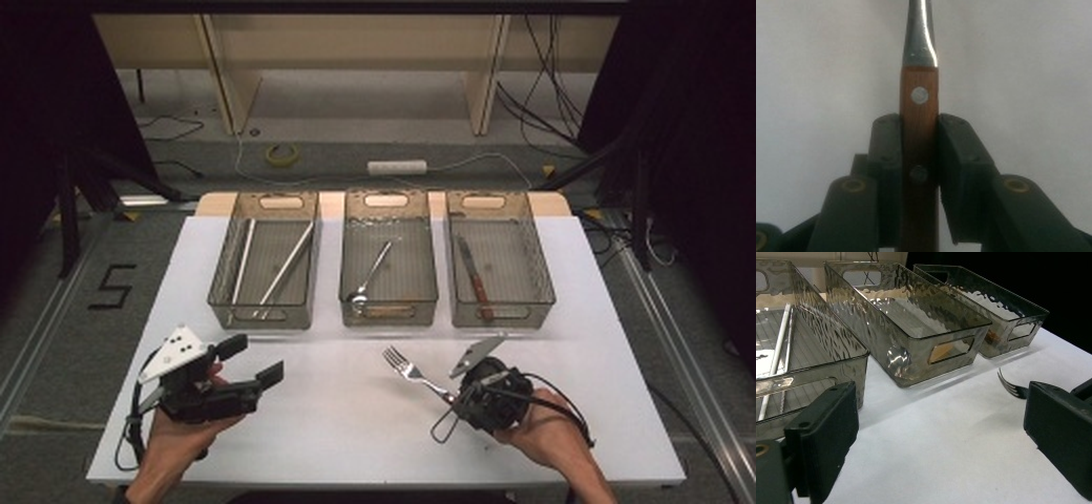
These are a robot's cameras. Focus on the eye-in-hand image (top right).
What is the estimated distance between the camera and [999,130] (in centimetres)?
14.5

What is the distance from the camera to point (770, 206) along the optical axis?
12.9 cm

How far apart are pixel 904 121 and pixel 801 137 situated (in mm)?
70

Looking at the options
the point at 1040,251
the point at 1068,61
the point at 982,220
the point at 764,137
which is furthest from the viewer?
the point at 1068,61

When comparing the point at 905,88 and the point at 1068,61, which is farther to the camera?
the point at 1068,61

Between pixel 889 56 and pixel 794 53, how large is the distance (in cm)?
4.7

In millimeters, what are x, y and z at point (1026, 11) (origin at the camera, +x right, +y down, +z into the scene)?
(51, -58, 153)

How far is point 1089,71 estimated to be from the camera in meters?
0.15

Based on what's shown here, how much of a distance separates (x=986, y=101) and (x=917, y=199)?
75 millimetres

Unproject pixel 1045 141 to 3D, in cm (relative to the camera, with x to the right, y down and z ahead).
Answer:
(5.7, 0.7, 14.7)

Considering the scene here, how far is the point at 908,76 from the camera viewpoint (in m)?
0.09

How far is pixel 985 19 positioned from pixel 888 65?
0.178 ft

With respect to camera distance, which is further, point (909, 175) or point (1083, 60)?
point (1083, 60)

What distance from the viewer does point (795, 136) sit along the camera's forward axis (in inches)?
5.27

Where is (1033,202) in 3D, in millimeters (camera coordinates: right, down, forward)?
(22, 16, 64)

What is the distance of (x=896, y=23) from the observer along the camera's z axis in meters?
0.14

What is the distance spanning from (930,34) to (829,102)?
68mm

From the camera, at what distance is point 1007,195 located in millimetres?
66

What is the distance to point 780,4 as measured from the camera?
13.9cm

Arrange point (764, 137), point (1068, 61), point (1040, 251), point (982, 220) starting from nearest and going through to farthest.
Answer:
point (1040, 251) < point (982, 220) < point (764, 137) < point (1068, 61)

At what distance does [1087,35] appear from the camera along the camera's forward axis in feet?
0.51

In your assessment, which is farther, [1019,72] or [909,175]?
[1019,72]
